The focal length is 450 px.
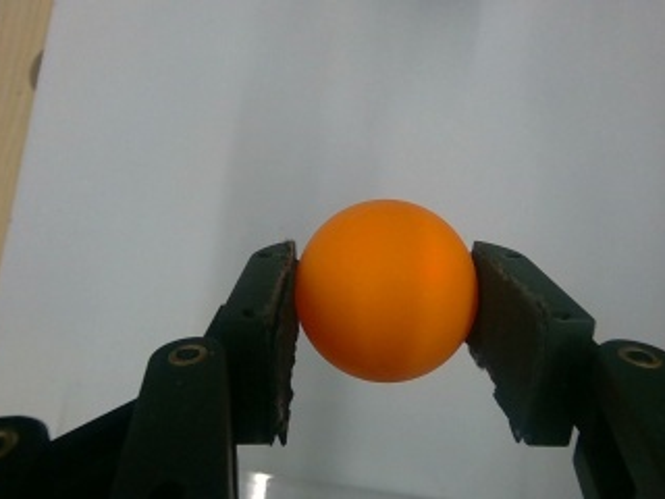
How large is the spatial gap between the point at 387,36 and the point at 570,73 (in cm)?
12.8

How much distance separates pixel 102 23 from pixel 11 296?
0.245 m

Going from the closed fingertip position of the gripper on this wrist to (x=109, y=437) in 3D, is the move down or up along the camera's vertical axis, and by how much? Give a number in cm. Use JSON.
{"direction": "down", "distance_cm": 1.9}

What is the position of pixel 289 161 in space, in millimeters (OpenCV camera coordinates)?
(-31, -65, 332)

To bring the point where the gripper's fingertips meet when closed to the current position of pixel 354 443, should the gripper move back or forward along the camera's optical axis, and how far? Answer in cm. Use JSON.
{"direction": "forward", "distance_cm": 17.7}

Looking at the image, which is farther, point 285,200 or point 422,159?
point 285,200

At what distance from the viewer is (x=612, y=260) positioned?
0.269m

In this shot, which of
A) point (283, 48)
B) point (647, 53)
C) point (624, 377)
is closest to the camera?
point (624, 377)

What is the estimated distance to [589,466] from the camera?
0.066m

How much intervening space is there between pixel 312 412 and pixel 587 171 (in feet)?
0.774

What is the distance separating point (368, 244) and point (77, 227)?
362 mm

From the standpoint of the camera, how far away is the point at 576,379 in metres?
0.070

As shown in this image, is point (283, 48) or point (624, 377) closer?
point (624, 377)

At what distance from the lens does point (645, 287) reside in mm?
262

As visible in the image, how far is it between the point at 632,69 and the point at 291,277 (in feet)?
1.003

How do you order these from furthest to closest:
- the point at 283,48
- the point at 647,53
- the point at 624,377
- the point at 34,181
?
the point at 34,181 → the point at 283,48 → the point at 647,53 → the point at 624,377

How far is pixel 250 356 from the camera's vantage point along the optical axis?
0.070 meters

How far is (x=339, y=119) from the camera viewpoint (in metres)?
0.327

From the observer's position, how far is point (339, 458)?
0.955 feet

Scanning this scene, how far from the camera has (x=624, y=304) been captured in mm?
264

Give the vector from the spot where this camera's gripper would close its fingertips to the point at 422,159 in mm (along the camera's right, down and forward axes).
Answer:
(49, -69, 194)

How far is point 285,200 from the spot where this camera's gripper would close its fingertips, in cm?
22.4

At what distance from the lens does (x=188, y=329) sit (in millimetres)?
332

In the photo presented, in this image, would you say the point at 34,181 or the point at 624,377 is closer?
the point at 624,377

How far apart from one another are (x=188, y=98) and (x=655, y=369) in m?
0.367

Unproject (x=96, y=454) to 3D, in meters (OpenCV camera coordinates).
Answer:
(-0.032, 0.028, 0.062)

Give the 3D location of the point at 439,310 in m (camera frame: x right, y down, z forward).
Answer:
(0.018, 0.011, 0.077)
